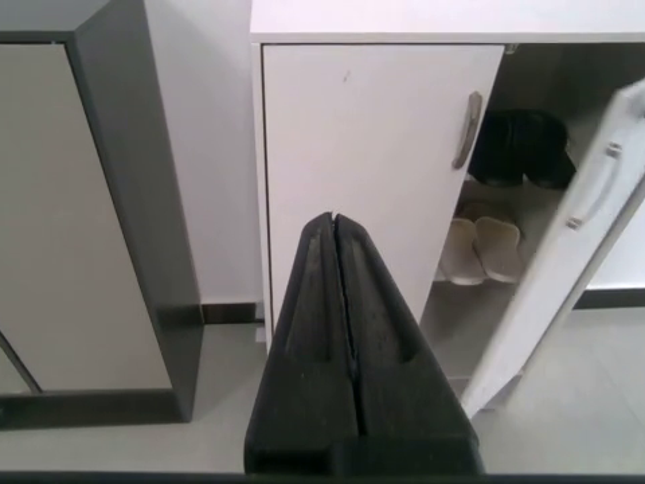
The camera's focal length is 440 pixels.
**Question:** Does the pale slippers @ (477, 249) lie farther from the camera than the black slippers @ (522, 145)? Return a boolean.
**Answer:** true

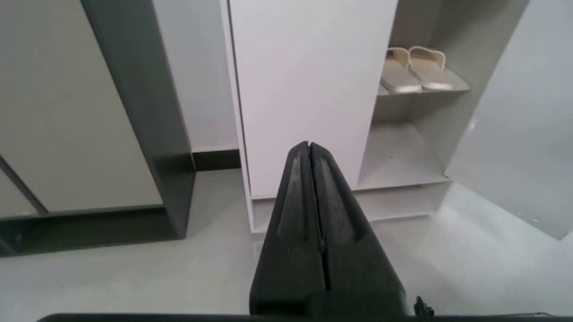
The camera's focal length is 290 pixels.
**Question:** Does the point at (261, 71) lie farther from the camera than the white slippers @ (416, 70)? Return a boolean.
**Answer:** false

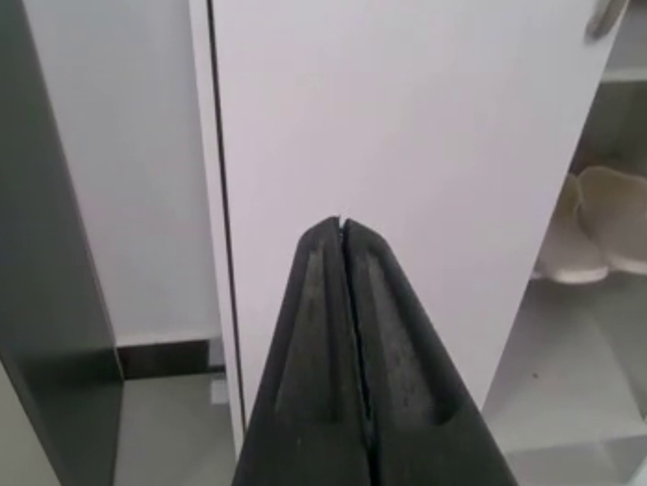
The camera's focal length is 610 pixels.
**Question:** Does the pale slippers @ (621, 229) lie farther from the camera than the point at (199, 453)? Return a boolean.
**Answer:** false

